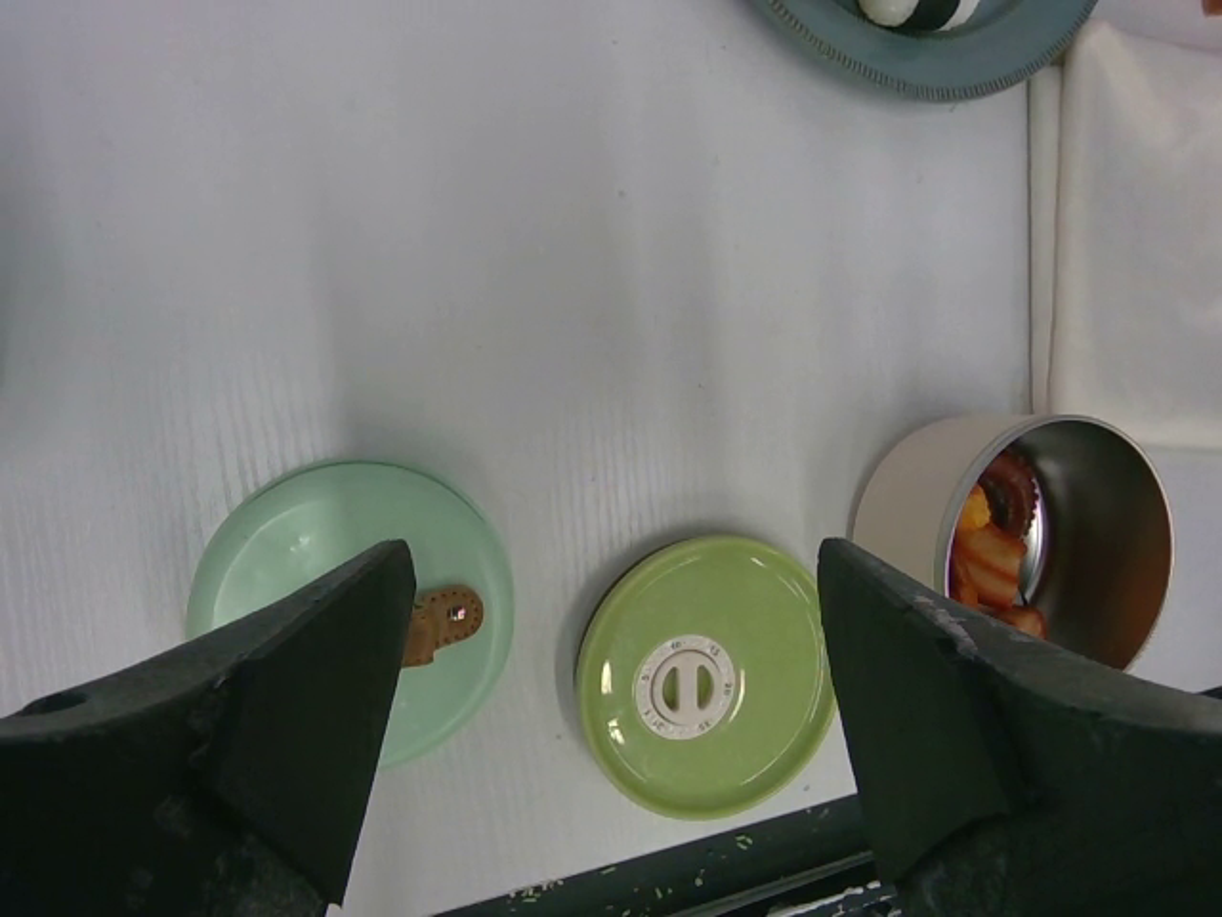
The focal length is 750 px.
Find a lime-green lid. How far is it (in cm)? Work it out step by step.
Location: (701, 663)
Opposite edges: (682, 543), (724, 815)
Span in pixels = sqrt((724 - 682)^2 + (815 - 543)^2) = 275 px
Physical span ≈ 11.3 cm
Depth = focal length * physical span / span in pixels = 750 * 11.3 / 275 = 30.8 cm
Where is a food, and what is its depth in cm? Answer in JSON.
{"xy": [999, 507], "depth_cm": 33.2}
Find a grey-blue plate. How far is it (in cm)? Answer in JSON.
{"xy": [1012, 39], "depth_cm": 32.0}
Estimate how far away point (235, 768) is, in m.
0.08
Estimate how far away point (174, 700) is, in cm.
7.4
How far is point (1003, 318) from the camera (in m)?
0.35
